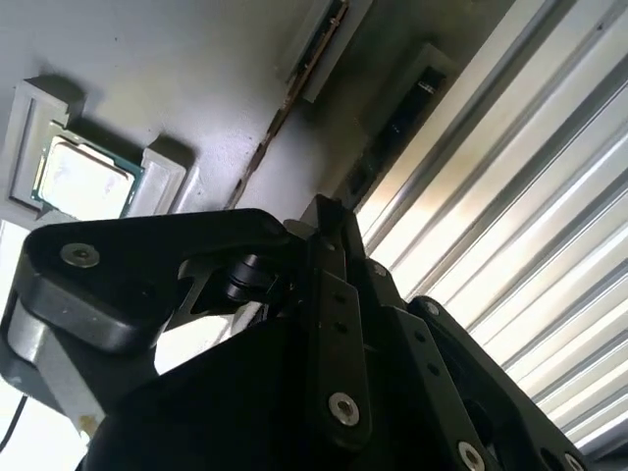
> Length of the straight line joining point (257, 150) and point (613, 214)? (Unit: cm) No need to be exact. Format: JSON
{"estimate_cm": 17}
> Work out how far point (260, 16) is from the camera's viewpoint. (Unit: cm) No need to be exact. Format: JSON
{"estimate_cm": 13}
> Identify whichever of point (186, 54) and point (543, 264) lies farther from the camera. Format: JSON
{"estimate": "point (543, 264)"}
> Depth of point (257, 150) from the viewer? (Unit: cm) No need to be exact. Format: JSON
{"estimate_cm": 16}
